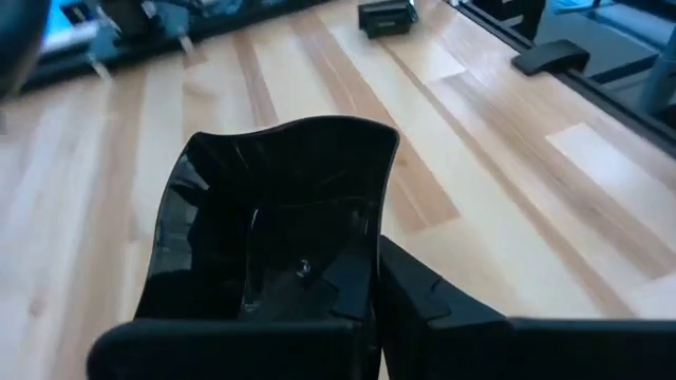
Measured in 3D, the distance from point (x=187, y=254) to the glossy black mini plate at (x=278, y=211) is 38 millimetres.
Looking at point (x=546, y=206) and the glossy black mini plate at (x=278, y=211), the camera sits closer to the glossy black mini plate at (x=278, y=211).
Point (x=257, y=273) and point (x=530, y=132) sit about 222 millimetres from each other.
From the viewpoint of this photo, point (x=257, y=273) is 136 millimetres away.
